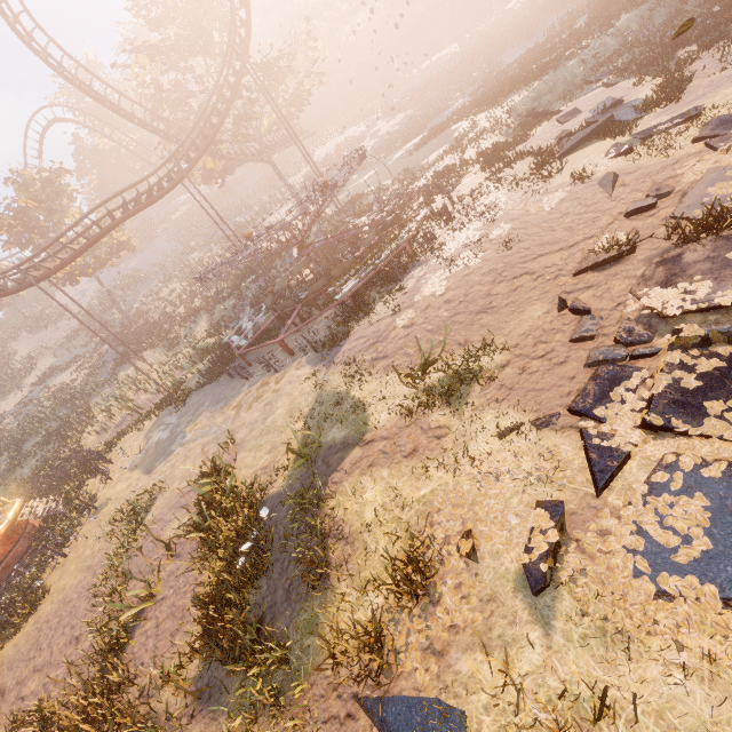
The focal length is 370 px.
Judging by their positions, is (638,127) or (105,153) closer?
(638,127)

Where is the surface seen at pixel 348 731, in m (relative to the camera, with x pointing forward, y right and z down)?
(4.24, -0.21, 4.24)

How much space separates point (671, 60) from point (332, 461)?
2037 cm

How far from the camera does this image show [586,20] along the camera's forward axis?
90.8 feet

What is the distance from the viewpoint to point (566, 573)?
4.20 meters

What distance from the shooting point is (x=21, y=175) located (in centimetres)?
3231

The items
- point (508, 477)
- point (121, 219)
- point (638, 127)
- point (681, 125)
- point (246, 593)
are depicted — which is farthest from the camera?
point (121, 219)

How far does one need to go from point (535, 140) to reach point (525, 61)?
1863cm

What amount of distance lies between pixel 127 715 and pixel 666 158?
16.8m

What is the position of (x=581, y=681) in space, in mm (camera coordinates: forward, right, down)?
(3523, 2076, 3033)

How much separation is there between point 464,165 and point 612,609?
2128 centimetres

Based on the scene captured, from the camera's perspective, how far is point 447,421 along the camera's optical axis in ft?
23.7

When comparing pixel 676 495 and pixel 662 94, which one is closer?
pixel 676 495

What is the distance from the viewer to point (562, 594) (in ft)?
13.4

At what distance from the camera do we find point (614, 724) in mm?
3170

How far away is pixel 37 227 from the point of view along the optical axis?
34.2 metres

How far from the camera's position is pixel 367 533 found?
20.0 ft

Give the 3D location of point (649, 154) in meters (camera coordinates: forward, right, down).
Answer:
(10.22, 7.90, -5.89)

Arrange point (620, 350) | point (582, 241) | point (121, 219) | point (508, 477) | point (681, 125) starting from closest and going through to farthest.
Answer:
point (508, 477) → point (620, 350) → point (582, 241) → point (681, 125) → point (121, 219)

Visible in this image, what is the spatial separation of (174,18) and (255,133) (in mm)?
9389

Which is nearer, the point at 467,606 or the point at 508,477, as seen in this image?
the point at 467,606

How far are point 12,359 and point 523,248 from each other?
65577 mm

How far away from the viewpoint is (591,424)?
5465 mm
